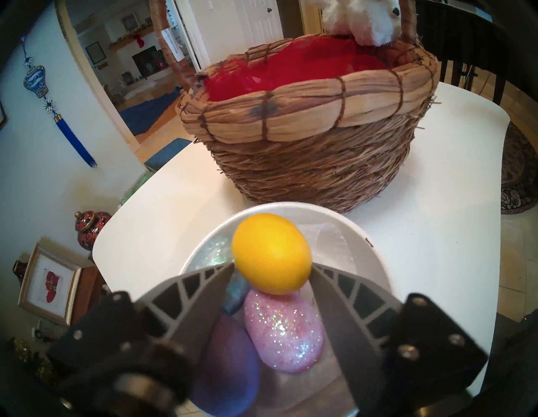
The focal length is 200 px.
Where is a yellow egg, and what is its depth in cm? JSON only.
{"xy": [269, 248], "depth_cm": 9.7}
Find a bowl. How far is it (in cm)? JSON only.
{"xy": [318, 391], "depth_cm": 9.2}
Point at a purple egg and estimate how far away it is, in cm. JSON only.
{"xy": [227, 380], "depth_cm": 7.8}
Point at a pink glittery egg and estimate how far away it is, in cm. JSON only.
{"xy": [284, 327], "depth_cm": 10.0}
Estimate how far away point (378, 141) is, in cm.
13.2
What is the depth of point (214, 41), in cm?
254.3
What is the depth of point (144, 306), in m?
0.068
